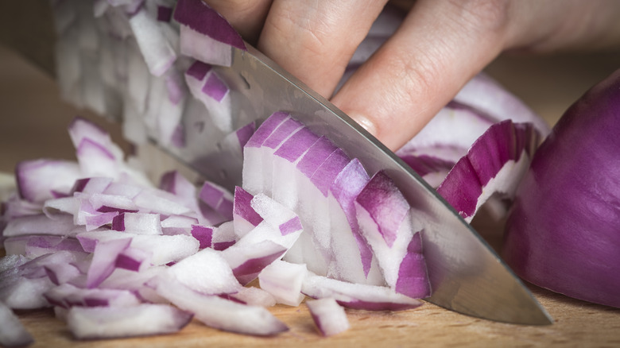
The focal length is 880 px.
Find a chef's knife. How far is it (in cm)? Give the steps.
Location: (445, 227)
Edge pixels: (216, 68), (550, 322)
Size in pixels = √((550 - 216)² + (322 - 68)²) = 420 px
True size ≈ 10.5 cm
Depth = focal length × true size / size in pixels = 880 × 10.5 / 420 = 22.0 cm
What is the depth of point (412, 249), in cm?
22.2
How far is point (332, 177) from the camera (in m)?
0.226
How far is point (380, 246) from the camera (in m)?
0.220
